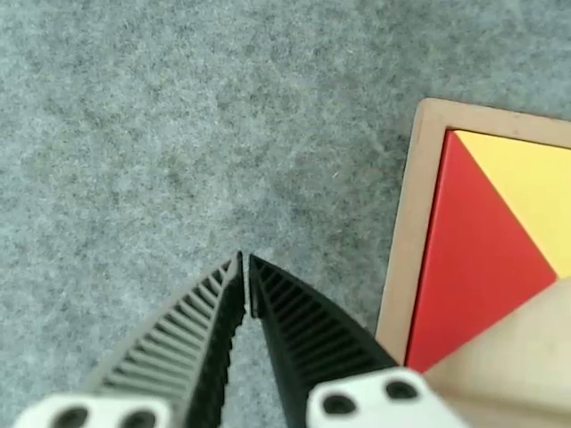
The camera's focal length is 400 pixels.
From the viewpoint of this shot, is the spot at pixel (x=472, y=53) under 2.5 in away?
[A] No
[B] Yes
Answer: [A]
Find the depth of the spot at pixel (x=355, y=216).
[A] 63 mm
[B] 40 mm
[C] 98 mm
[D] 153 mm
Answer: [D]
